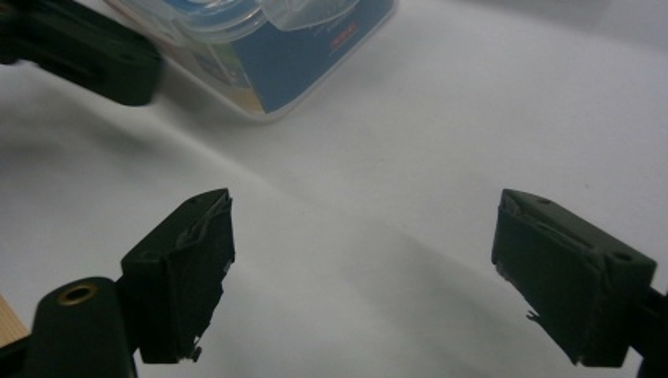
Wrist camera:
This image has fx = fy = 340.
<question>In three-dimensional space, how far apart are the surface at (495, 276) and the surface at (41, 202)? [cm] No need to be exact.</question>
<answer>23</answer>
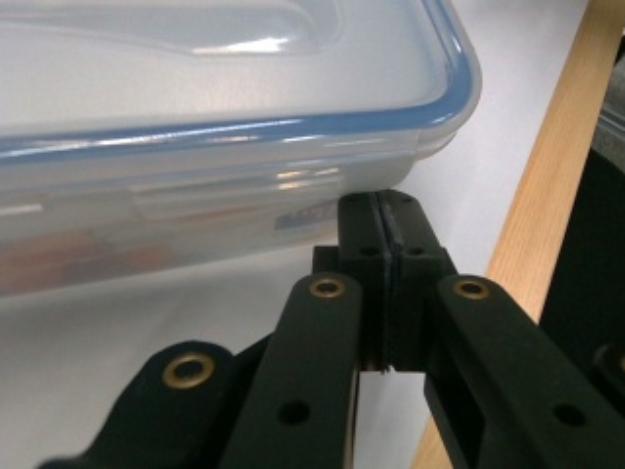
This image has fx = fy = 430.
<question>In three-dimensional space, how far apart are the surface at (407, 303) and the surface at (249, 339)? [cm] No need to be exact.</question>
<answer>6</answer>
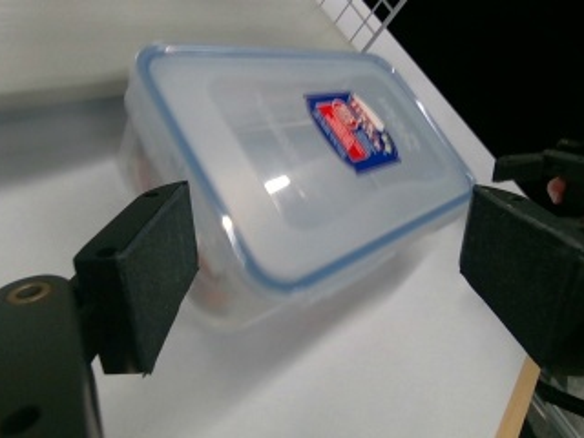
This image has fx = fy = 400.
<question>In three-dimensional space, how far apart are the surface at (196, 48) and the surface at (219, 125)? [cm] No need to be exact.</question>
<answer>4</answer>
